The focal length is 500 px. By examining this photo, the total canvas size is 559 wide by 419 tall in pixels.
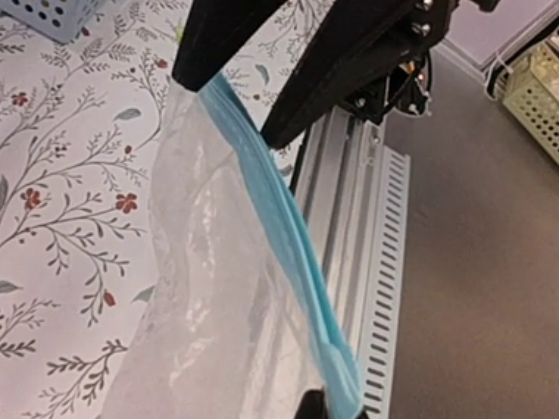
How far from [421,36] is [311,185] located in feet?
1.039

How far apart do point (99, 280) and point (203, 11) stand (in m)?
0.244

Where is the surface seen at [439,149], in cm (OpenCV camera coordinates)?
(20.4, -7.5, 61.4)

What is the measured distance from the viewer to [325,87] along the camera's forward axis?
141 millimetres

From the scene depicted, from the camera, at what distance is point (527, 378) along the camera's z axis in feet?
1.625

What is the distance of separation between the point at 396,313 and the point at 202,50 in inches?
14.10

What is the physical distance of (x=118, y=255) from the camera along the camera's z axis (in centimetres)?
35.1

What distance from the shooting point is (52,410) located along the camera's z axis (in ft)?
0.914

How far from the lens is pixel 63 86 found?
38.8 centimetres

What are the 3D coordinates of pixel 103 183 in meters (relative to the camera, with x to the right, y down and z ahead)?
(-0.135, -0.018, 0.370)

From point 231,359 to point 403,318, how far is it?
17.9 centimetres

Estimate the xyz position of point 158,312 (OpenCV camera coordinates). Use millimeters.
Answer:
(-86, 73, 345)

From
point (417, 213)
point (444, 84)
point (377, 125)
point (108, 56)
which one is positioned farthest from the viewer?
point (444, 84)

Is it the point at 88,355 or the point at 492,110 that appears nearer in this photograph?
the point at 88,355

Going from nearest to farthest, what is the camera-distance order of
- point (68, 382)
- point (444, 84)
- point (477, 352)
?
point (68, 382)
point (477, 352)
point (444, 84)

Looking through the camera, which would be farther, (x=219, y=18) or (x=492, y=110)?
(x=492, y=110)

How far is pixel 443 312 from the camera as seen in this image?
1.577ft

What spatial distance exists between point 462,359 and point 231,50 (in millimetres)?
411

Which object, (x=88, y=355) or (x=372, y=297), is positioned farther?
(x=372, y=297)

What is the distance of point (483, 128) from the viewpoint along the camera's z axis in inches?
27.65

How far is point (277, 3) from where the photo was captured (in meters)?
0.176

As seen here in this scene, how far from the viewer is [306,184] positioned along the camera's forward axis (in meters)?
0.472

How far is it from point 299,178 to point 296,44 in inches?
7.53
